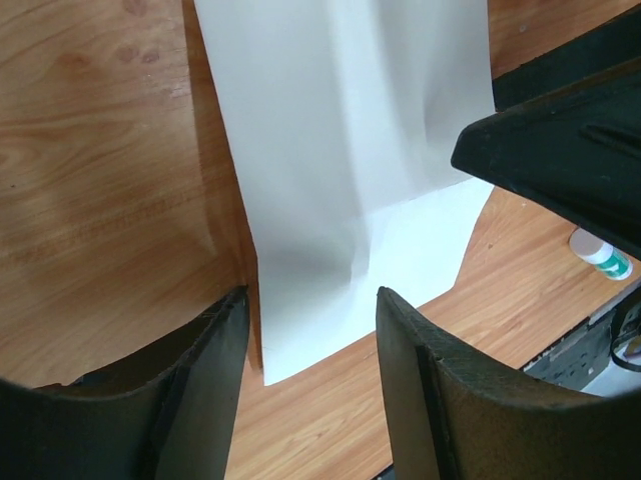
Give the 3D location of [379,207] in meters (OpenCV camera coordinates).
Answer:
(0.022, -0.012, 0.163)

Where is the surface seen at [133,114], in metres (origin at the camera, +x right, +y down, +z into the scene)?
(-0.047, -0.031, 0.107)

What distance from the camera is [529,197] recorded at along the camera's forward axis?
13.0 cm

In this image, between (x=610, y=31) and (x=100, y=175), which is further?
(x=610, y=31)

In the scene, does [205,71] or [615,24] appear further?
[615,24]

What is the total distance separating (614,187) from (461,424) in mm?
88

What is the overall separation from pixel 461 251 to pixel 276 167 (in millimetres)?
114

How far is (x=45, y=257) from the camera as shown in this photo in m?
0.110

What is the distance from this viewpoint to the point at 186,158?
0.120 meters

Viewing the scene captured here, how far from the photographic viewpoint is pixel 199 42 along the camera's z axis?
4.28 inches

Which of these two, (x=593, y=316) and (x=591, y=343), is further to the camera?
(x=591, y=343)

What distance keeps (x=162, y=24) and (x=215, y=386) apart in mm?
86

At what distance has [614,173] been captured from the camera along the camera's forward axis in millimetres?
115

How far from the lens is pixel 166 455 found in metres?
0.065

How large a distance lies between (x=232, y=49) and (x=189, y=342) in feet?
0.247

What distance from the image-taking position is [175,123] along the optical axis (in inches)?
4.49

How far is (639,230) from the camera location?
11.7 cm
